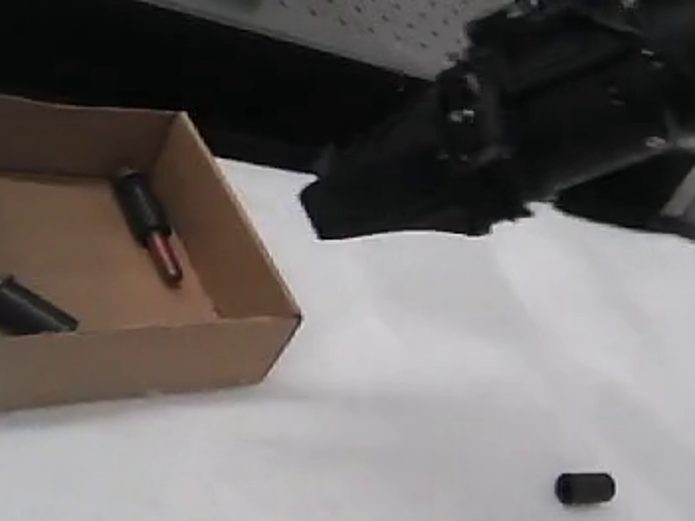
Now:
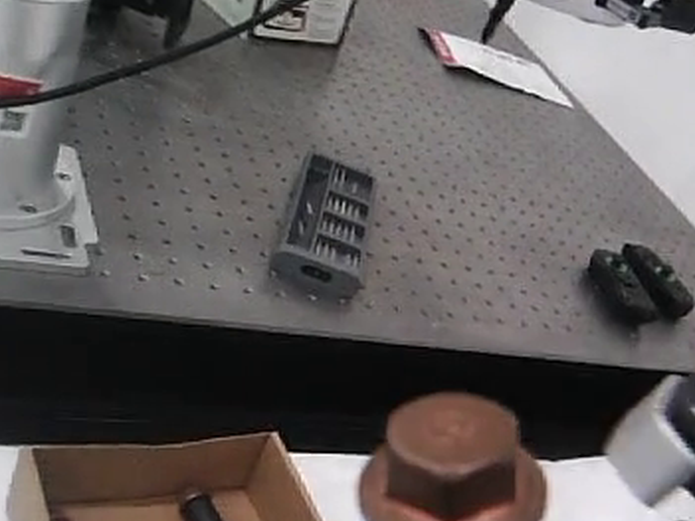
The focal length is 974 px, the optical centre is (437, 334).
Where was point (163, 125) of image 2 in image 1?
out of view
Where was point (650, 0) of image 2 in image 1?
out of view
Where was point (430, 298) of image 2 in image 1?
[349, 10]
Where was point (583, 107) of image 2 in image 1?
out of view
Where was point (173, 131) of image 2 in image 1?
out of view
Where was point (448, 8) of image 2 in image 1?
out of view
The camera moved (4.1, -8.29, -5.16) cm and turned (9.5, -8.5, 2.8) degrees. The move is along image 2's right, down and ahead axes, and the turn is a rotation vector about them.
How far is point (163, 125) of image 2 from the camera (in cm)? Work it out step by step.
Same point in image 1: out of view, so can't triangulate
Depth by eye ≈ 82.5 cm
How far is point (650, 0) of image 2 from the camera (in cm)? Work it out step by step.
Same point in image 1: out of view, so can't triangulate
Depth by eye ≈ 77.6 cm
